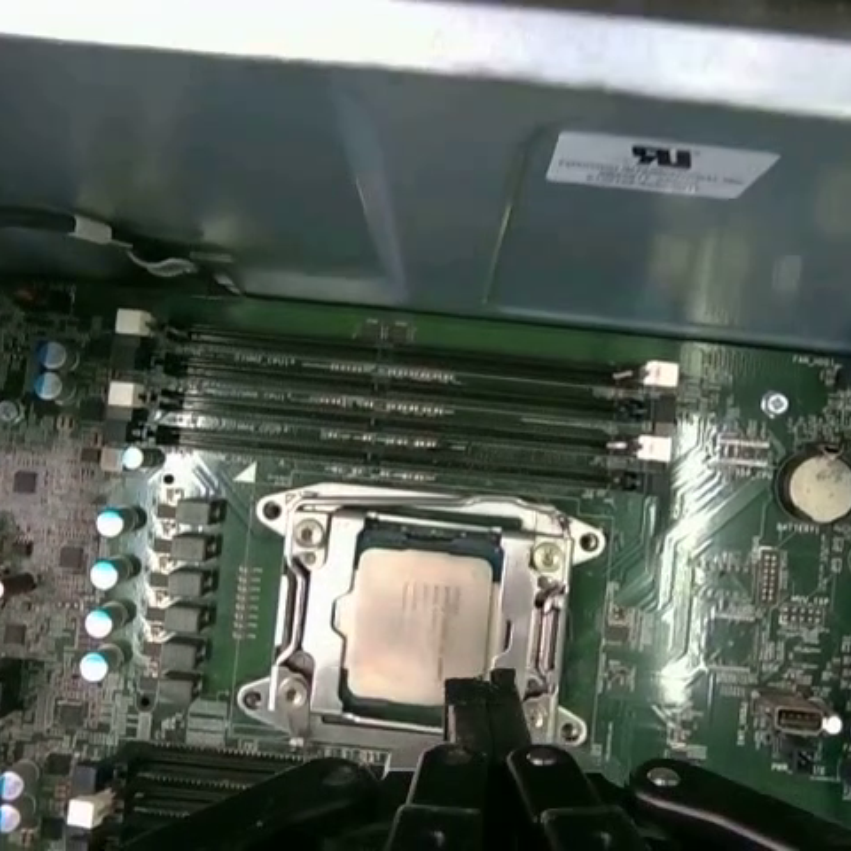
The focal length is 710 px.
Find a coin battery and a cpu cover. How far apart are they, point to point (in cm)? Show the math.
Coin battery: at (818, 484), depth ≈ 20.4 cm
Cpu cover: at (561, 534), depth ≈ 20.5 cm
Difference across the image ≈ 7.7 cm
Depth difference = 20.5 − 20.4 = 0.1 cm
Total distance = √(difference across the image² + depth difference²) = √(7.7² + 0.1²) = 7.7 cm
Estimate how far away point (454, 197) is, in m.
0.121
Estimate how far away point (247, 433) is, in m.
0.208
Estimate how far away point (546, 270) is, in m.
0.162
